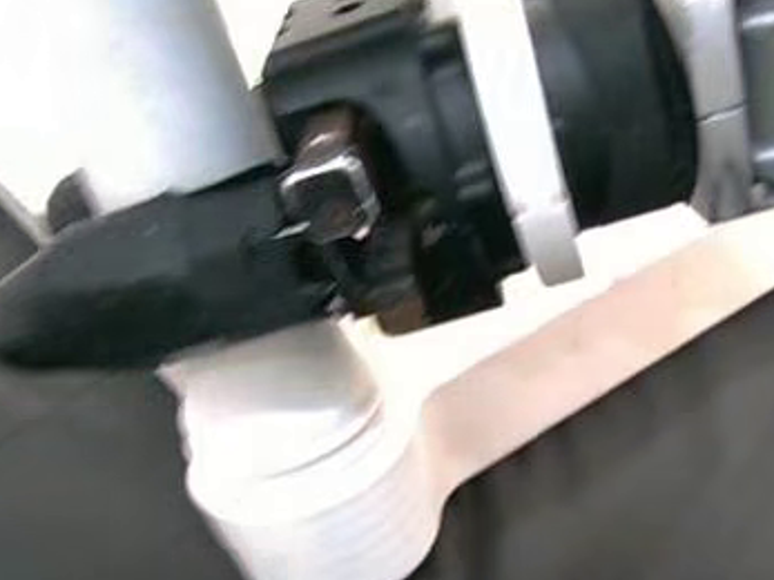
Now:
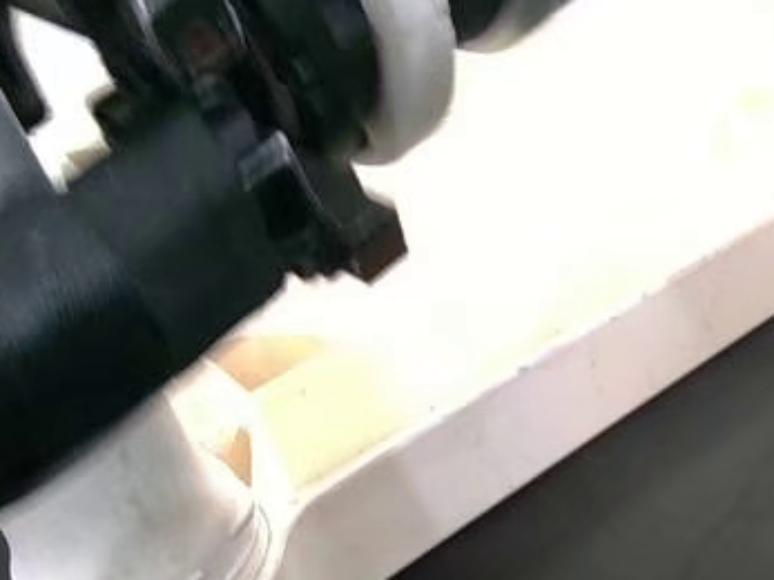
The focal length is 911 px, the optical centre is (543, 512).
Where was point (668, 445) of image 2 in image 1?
[712, 375]
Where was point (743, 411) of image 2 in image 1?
out of view
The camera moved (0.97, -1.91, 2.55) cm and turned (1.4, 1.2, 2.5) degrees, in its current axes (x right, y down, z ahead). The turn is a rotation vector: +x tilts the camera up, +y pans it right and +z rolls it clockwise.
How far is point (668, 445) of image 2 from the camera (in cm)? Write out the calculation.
Match in image 1: (712, 375)
Lens distortion: small
Without the rotation = (712, 375) rotated by (-1.4, -1.2, -2.5) degrees = (686, 391)
Disparity in y = 391 - 445 = -54 px
Pixels from centre = 391 - 512 = -121 px
Depth = (focal length × move down - pixels from centre × move ahead) / disparity = (911 × (-1.91) - (-121) × 2.55) / (-54) = (-1740.01 - (-308.55)) / (-54) = -1431.46 / (-54) = 26.5 cm
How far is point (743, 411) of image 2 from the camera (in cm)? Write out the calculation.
Match in image 1: out of view, so can't triangulate
Depth ≈ 27.5 cm
